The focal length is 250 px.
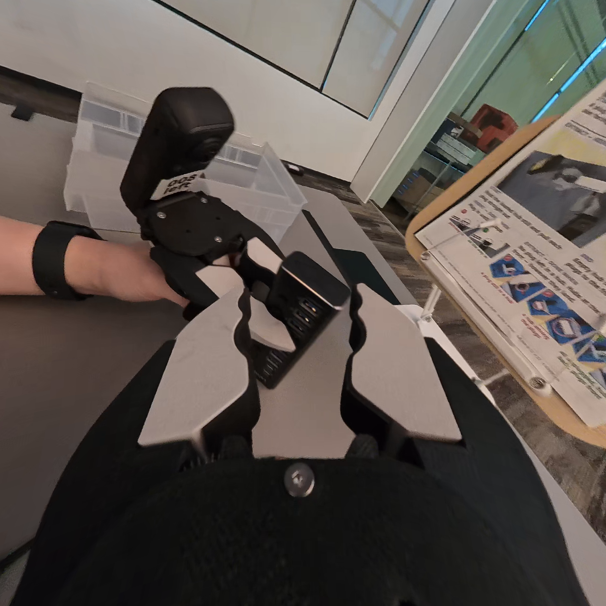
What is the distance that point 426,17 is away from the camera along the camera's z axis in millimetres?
2345

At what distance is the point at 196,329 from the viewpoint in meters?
0.097

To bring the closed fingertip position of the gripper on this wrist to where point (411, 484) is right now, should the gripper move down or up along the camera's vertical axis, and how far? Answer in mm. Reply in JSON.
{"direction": "down", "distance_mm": 42}

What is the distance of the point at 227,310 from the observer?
107 millimetres

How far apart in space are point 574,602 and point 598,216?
0.377 metres

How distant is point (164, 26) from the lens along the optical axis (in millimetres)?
1825

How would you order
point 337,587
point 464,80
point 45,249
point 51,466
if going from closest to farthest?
point 337,587 < point 51,466 < point 45,249 < point 464,80

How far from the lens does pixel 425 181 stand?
3.261 metres

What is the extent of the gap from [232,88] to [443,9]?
6.865 feet

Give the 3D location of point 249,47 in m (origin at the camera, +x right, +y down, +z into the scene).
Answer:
(-0.441, -2.119, 2.109)

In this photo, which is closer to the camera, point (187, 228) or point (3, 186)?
point (187, 228)

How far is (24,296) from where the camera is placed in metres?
0.239

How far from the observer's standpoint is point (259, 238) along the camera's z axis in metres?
0.227

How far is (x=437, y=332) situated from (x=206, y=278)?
1.529 ft

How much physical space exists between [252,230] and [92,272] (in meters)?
0.141

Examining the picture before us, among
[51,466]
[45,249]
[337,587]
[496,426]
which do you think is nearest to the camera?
[337,587]

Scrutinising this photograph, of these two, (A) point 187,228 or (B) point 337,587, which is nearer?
(B) point 337,587

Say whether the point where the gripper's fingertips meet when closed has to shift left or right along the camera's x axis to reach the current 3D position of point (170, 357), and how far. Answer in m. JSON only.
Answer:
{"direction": "left", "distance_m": 0.043}

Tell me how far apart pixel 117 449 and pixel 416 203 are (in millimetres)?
3969

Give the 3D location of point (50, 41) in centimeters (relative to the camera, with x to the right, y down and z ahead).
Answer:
(-167.5, -174.0, 168.9)

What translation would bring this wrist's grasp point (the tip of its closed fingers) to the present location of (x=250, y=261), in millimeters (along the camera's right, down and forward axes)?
(-42, -27, 66)

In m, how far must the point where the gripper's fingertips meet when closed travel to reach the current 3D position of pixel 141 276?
0.149

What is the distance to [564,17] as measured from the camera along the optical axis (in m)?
2.889

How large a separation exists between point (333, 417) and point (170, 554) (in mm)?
275

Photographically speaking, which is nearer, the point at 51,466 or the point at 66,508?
the point at 66,508

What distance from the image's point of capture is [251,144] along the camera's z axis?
0.495 metres

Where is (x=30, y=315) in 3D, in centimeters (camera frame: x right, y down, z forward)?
(-24.8, 1.2, 23.2)
